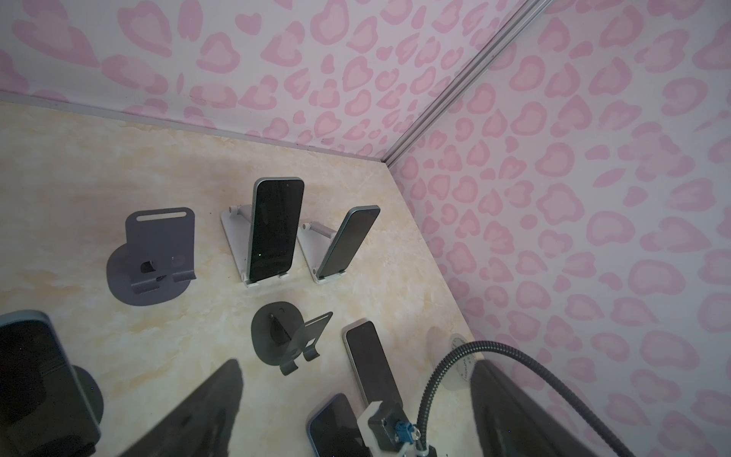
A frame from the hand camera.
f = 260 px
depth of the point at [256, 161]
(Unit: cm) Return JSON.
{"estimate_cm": 50.7}
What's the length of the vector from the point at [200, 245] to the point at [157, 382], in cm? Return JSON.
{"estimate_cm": 16.3}
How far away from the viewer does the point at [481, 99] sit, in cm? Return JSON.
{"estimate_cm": 66.4}
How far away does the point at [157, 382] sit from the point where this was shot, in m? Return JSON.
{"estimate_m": 0.276}
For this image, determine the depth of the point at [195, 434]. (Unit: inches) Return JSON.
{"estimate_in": 2.6}
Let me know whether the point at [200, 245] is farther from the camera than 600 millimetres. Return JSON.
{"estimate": false}
